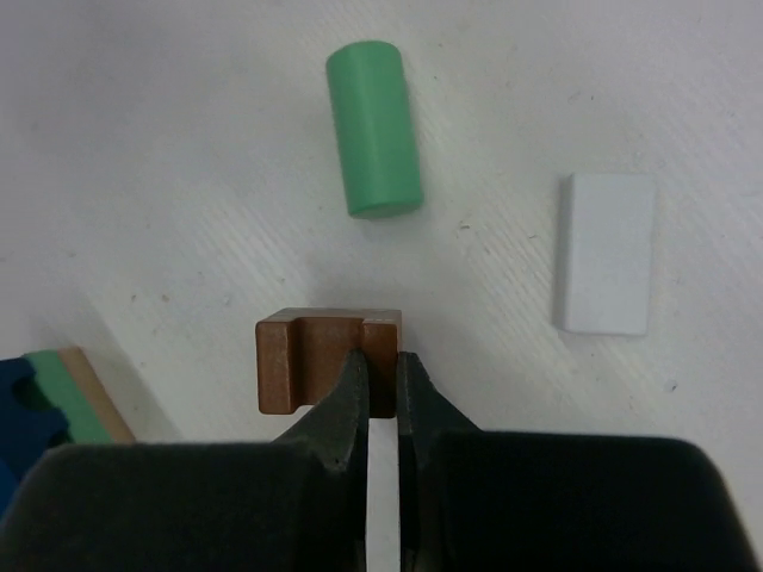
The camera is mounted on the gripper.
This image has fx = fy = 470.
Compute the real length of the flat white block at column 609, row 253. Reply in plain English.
Around 5.8 cm, longest side.
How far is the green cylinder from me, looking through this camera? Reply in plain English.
Close to 17.1 cm.
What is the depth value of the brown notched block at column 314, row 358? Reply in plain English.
Its depth is about 15.1 cm.
